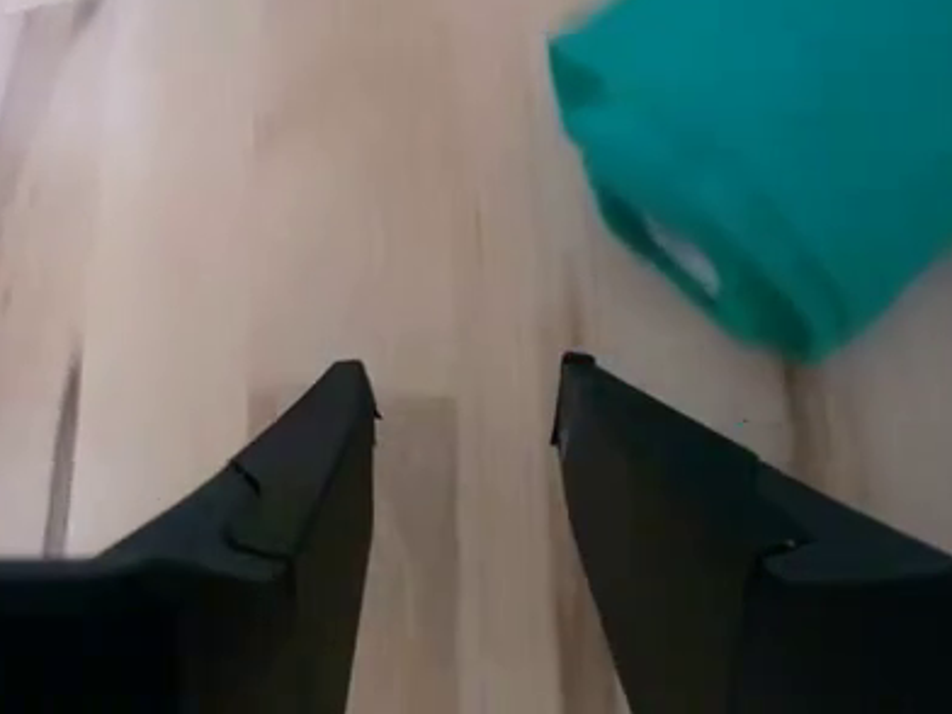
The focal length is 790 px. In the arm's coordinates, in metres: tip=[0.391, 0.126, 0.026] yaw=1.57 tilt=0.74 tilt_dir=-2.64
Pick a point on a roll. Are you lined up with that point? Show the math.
Roll: at (831, 108)
Where the gripper would land, going straight down: (520, 424)
Gap right in the image ≈ 0.049 m
Gap up in the image ≈ 0.031 m
Image right, in the arm's axes = (cos(yaw), sin(yaw)) = (cos(1.57), sin(1.57)) = (0.001, 1.000)
Image up, in the arm's axes = (-sin(yaw), cos(yaw)) = (-1.000, 0.001)
Move = gap right * image right + gap up * image up = 0.049 * (0.001, 1.000) + 0.031 * (-1.000, 0.001) = (-0.031, 0.049) m
Target = tip + move = (0.391, 0.126) + (-0.031, 0.049) = (0.360, 0.175) m
Length of the move = sqrt((-0.031)^2 + 0.049^2) = 0.058 m
Lined up (within 0.02 m)? 0.058 >= 0.02, so no
